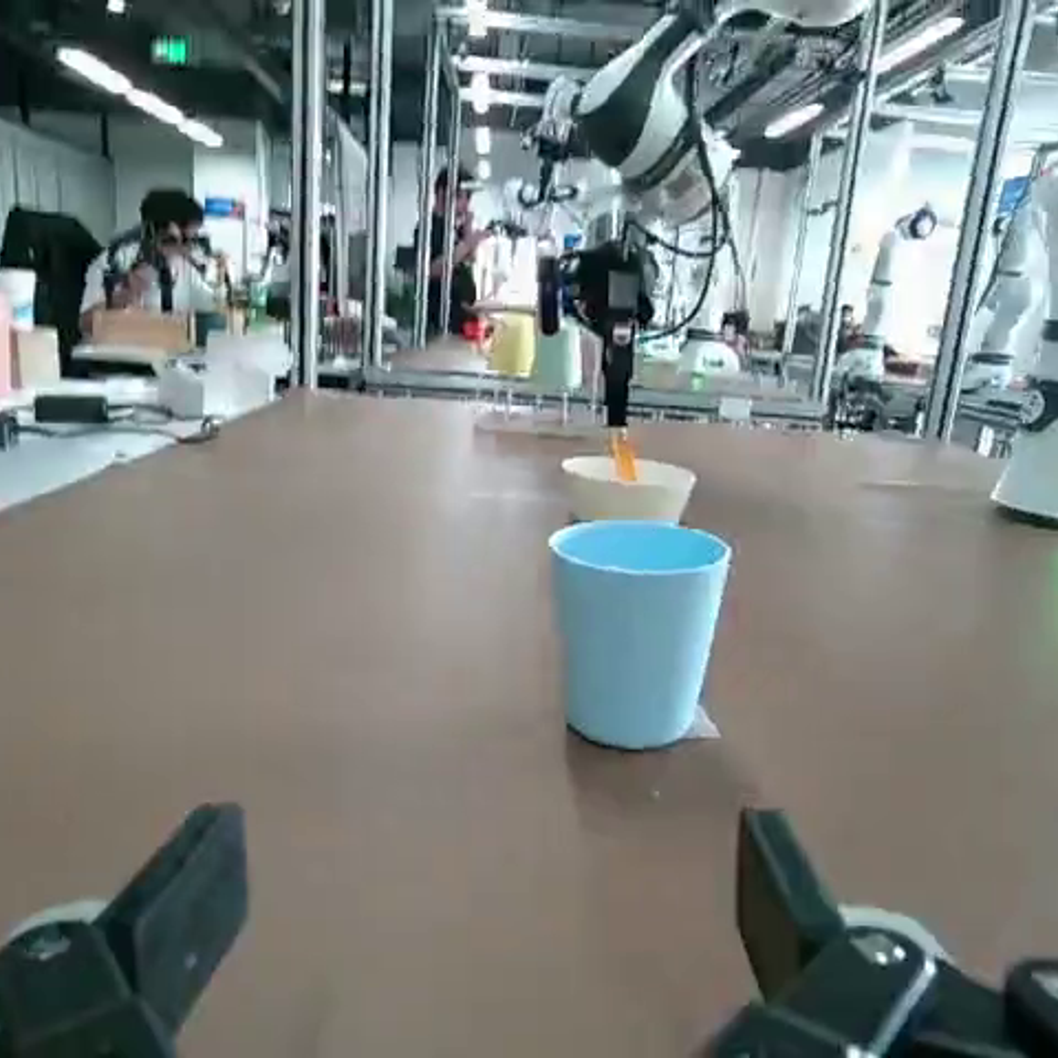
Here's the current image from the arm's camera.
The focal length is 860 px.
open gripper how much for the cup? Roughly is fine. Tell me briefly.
7 cm
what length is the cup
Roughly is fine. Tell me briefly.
Somewhere around 11 cm.
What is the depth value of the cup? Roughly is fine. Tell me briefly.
Depth: 34 cm.
